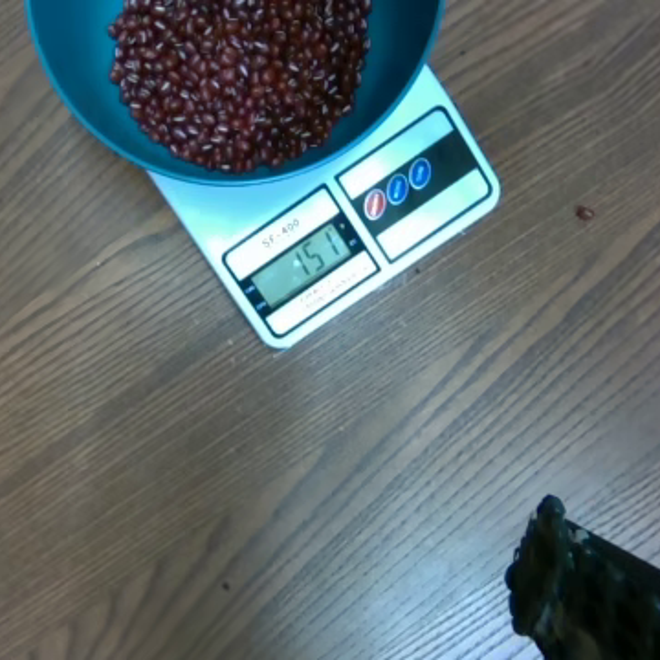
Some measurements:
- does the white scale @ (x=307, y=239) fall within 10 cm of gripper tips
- No.
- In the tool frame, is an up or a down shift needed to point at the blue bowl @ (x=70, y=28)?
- Up.
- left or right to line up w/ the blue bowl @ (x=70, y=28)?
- Left.
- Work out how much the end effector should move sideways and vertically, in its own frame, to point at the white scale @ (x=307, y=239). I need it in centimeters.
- Right by 3.3 cm; down by 2.5 cm.
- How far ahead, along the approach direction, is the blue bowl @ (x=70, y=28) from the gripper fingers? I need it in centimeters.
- Roughly 22.8 cm.
